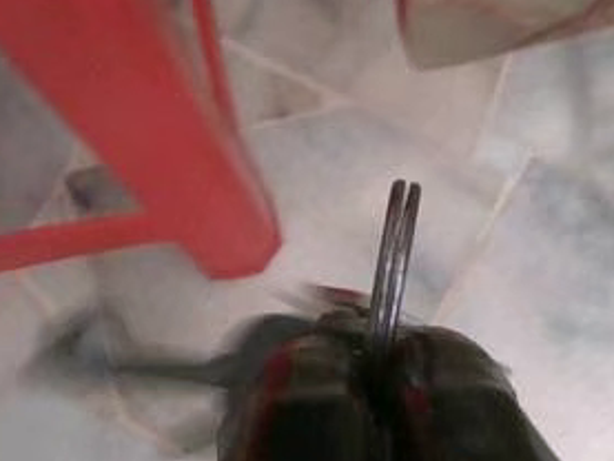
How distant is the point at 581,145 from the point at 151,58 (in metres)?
0.406

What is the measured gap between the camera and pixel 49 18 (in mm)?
350

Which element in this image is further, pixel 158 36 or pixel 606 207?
pixel 606 207

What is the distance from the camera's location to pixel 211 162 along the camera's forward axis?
1.784 feet

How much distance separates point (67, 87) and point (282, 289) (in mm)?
337

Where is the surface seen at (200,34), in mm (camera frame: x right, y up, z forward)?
(-76, 138, 653)

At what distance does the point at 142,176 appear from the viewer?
1.653 ft

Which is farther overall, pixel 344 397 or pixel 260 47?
pixel 260 47

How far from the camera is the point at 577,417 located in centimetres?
66.4

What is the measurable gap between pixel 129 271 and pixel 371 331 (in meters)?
0.643

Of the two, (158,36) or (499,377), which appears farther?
(158,36)

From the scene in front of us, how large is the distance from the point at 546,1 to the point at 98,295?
44.0cm

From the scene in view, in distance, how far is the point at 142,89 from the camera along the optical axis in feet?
1.440

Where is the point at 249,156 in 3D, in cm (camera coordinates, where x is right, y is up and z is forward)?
(-4.6, 5.8, 73.2)

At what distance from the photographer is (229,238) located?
2.068ft

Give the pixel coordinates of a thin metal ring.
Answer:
[393, 255]

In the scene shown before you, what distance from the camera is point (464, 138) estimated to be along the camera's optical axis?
726 mm

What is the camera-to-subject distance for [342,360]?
0.269 ft
